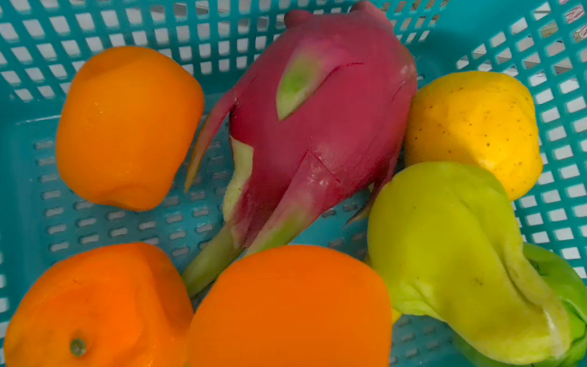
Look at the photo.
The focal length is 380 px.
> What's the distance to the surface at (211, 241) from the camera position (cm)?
21.1cm.
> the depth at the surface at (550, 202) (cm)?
22.8cm.
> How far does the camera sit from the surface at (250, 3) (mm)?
192mm.
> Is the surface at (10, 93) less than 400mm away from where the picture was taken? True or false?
True.
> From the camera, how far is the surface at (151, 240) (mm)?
217mm.
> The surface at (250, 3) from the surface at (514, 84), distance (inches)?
5.5in.
